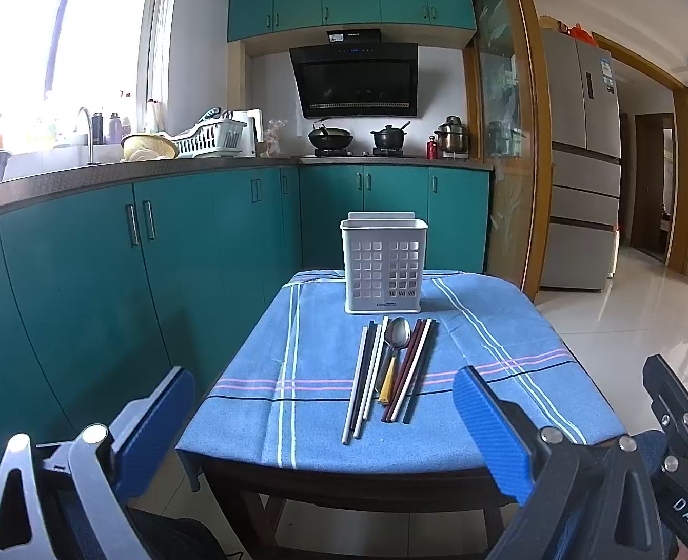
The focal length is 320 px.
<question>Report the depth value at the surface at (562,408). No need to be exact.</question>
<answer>12 in from the camera.</answer>
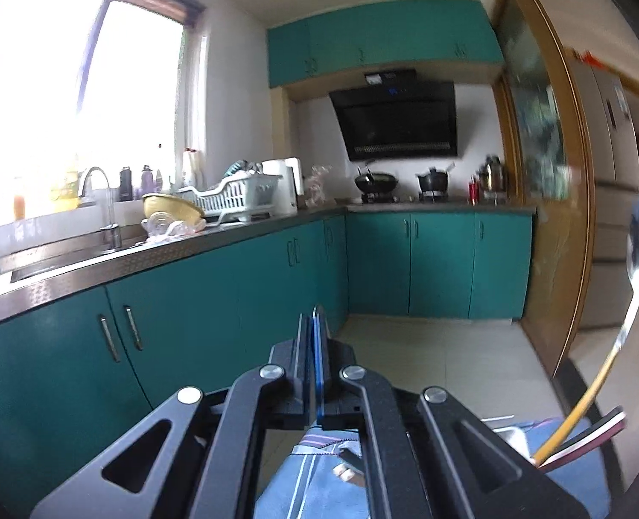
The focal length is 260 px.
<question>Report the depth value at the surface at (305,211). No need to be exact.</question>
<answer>49 in from the camera.</answer>
